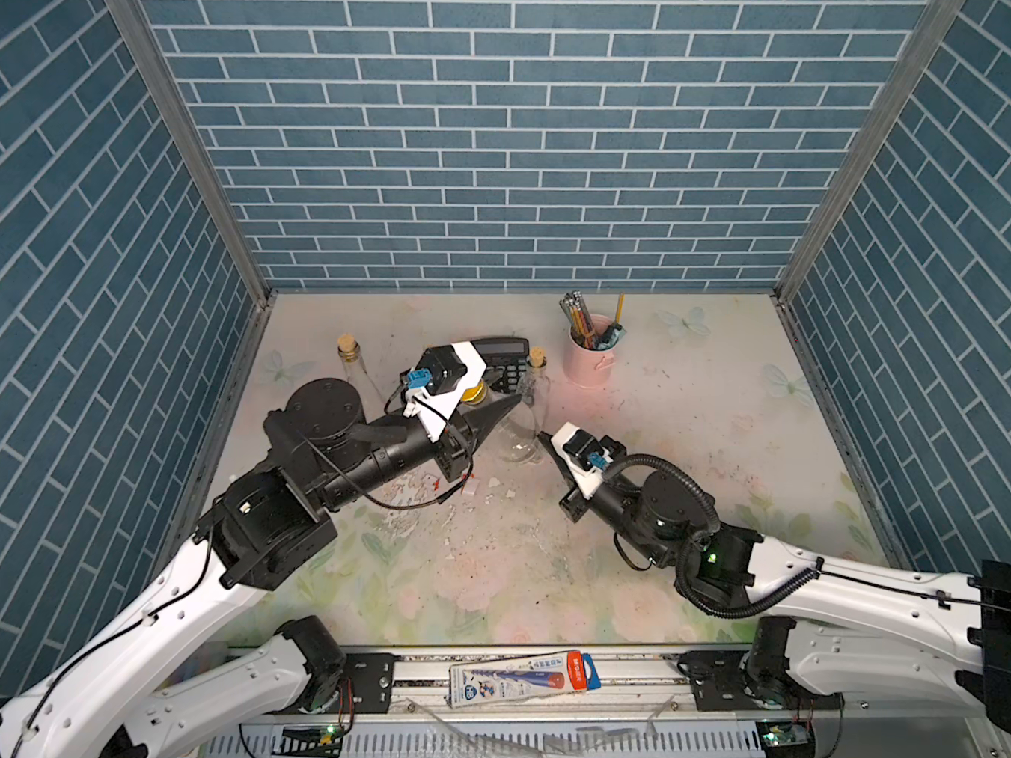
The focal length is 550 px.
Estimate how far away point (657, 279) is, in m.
1.254
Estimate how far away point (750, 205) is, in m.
1.099
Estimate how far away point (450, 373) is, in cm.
43.5
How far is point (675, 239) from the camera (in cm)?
116.9
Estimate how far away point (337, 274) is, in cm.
124.4
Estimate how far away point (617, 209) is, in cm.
110.3
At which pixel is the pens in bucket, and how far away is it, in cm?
(572, 304), 97.0 cm
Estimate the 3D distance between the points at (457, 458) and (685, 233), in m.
0.857
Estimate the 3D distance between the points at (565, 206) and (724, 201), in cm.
31.5
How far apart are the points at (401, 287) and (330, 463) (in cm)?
92.1
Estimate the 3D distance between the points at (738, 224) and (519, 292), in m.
0.485
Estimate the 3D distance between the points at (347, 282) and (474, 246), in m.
0.311
